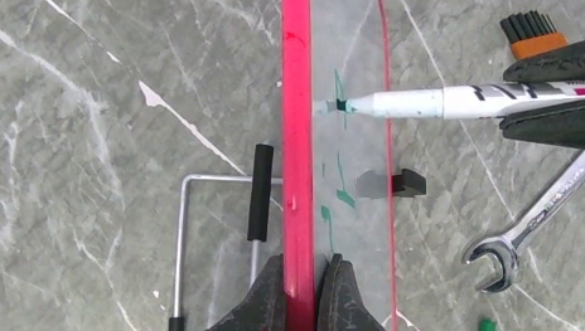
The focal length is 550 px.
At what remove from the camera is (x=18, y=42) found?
38.7 cm

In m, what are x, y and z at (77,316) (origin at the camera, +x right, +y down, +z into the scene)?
(-0.138, 0.098, 0.355)

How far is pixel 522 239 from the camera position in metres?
0.42

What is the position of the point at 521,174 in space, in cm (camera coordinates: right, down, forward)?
(18.8, 0.7, 43.2)

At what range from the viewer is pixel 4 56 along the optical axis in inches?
15.11

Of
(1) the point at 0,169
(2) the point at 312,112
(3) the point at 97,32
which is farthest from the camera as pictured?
(3) the point at 97,32

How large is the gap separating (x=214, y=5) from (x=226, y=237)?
0.564ft

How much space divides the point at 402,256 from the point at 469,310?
68 mm

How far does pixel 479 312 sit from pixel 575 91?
293 millimetres

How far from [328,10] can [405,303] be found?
0.29 meters

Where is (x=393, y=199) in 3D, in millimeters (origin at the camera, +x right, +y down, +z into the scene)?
(78, 26, 409)

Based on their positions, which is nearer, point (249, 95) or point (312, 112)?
point (312, 112)

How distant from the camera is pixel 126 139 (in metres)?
0.39

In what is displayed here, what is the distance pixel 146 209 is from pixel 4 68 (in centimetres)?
13.2

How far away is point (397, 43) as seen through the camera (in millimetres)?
438

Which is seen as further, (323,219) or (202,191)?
(202,191)

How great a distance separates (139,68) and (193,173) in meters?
0.08

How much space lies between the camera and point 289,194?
118 mm

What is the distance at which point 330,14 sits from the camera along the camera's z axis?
15.7cm

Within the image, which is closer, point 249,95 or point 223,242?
point 223,242

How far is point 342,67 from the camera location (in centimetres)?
17.4

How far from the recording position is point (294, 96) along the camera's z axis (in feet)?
0.40

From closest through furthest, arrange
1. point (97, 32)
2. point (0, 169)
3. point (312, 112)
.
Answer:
1. point (312, 112)
2. point (0, 169)
3. point (97, 32)
